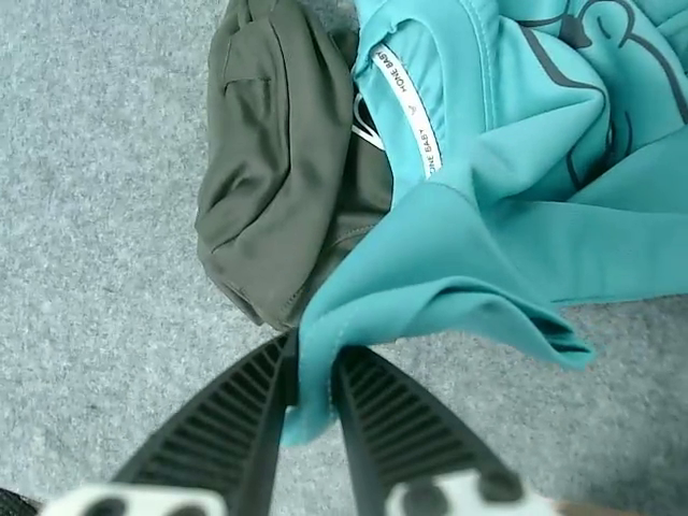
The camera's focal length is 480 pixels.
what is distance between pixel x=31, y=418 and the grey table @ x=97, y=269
12.3 cm
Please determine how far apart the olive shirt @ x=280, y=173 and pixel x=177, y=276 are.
11.4 cm
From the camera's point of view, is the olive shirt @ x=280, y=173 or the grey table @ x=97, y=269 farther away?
the grey table
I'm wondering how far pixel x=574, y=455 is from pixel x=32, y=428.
35.8 cm
